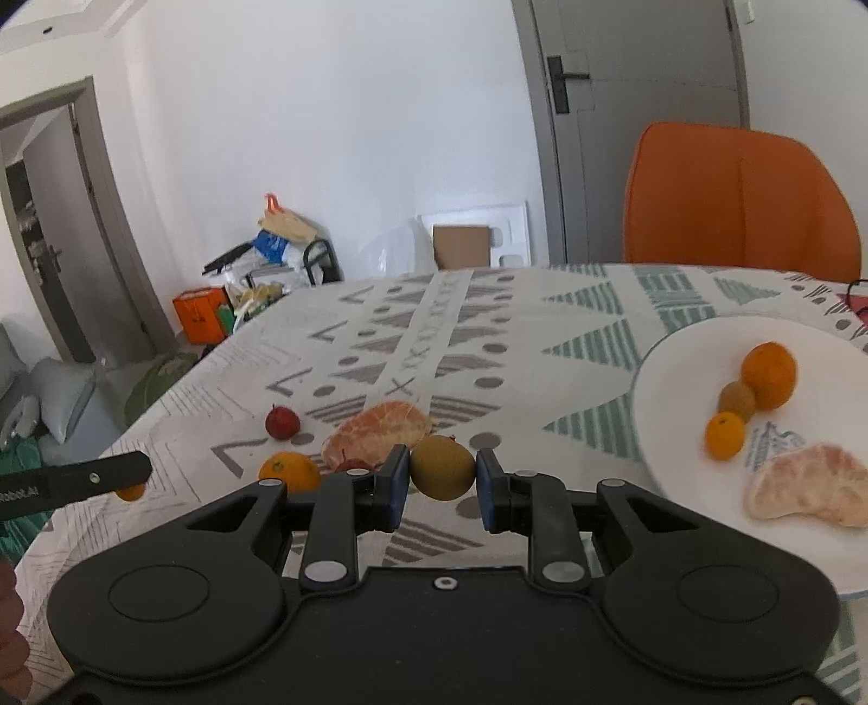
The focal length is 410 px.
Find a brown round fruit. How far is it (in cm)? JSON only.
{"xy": [441, 463], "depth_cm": 12.5}
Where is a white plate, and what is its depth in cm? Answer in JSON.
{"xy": [682, 375], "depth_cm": 21.1}
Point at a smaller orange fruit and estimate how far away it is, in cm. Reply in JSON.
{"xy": [725, 431], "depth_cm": 17.1}
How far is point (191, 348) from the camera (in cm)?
224.5
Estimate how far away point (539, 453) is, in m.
0.218
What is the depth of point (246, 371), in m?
0.367
